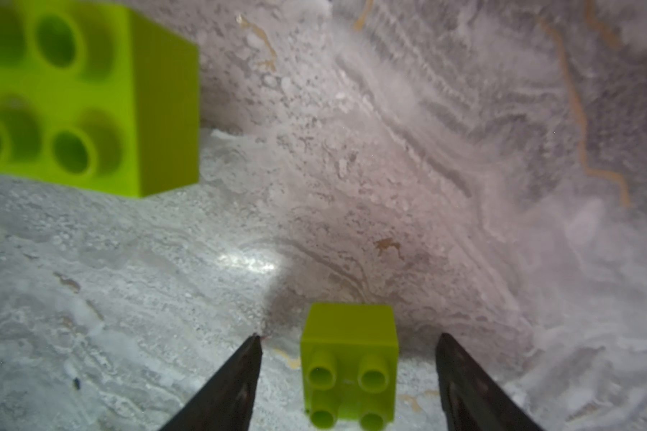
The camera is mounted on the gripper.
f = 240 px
For the arm to point straight at the long lime green brick at (99, 75), its up/down shift in the gripper's own frame is nine centimetres up.
The off-center distance of the long lime green brick at (99, 75) from the gripper centerline is four centimetres left.
